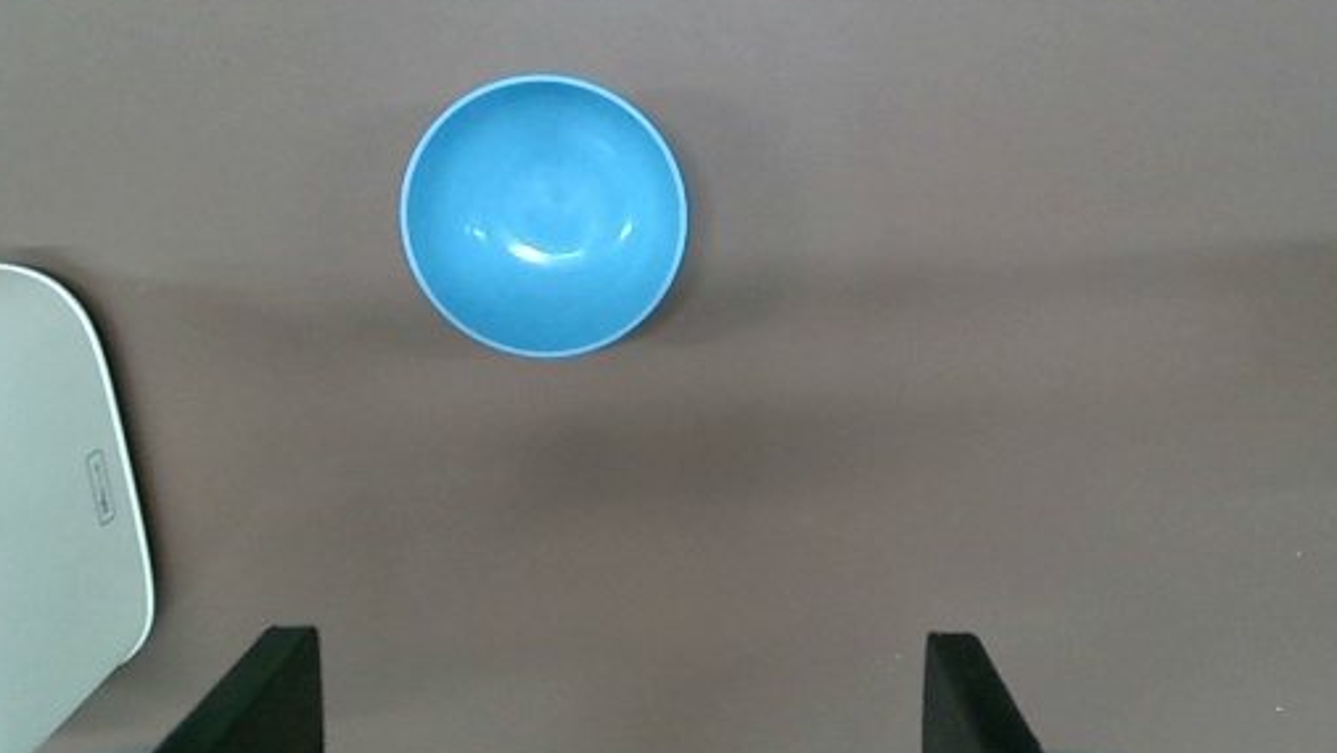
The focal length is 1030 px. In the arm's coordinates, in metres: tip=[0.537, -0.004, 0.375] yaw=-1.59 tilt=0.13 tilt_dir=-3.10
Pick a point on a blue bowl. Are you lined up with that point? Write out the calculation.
Blue bowl: at (545, 217)
Going straight down, the gripper lands at: (665, 248)
Offset right in the image ≈ -0.061 m
Offset up in the image ≈ 0.011 m
Image right, in the arm's axes = (cos(yaw), sin(yaw)) = (cos(-1.59), sin(-1.59)) = (-0.019, -1.000)
Image up, in the arm's axes = (-sin(yaw), cos(yaw)) = (1.000, -0.019)
Move = offset right · image right + offset up · image up = -0.061 · (-0.019, -1.000) + 0.011 · (1.000, -0.019) = (0.012, 0.061) m
New position = tip + move = (0.537, -0.004) + (0.012, 0.061) = (0.549, 0.057) m
Distance to move = √(0.012² + 0.061²) = 0.062 m
Lined up (within 0.02 m)? 0.062 ≥ 0.02, so no
